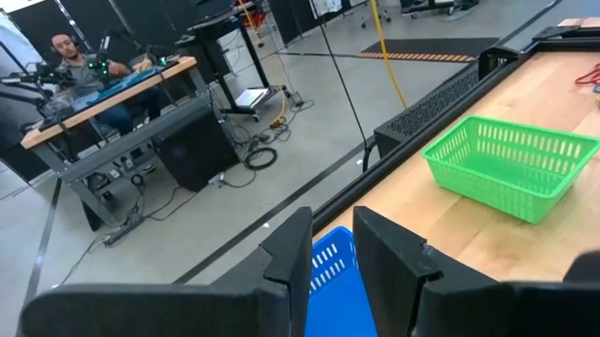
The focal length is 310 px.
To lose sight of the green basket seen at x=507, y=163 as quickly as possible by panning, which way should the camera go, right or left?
left
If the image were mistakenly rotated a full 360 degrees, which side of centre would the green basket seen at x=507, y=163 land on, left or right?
right
